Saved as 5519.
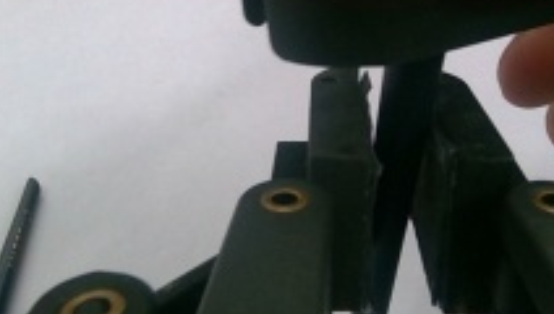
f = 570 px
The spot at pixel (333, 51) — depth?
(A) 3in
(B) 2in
A

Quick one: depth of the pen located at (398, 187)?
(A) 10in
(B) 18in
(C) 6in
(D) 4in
D

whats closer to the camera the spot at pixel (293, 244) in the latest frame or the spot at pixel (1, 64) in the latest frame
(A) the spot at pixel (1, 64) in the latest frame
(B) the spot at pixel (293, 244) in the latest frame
B

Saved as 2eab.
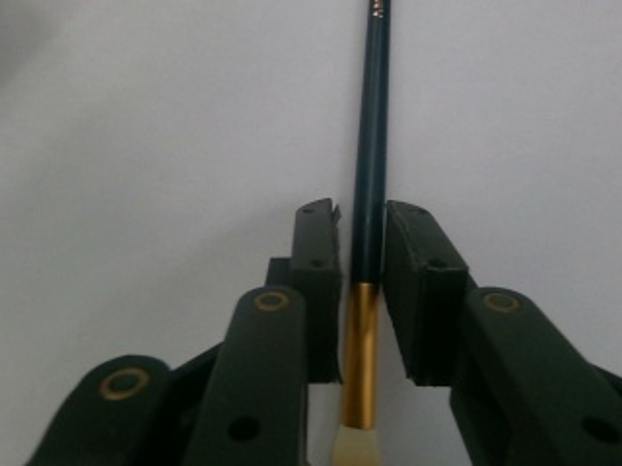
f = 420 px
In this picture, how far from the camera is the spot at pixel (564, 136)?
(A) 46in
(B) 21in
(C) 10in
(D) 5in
D

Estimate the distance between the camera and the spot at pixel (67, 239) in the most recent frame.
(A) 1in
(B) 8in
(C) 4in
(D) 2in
C

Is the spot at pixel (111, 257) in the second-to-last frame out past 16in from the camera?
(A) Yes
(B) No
B

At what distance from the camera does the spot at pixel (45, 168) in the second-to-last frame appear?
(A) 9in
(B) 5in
A

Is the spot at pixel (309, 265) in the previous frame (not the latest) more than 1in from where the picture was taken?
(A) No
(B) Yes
B

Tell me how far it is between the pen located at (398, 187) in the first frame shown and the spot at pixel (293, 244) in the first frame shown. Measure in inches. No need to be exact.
1in

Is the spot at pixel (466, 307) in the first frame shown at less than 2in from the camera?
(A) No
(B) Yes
A

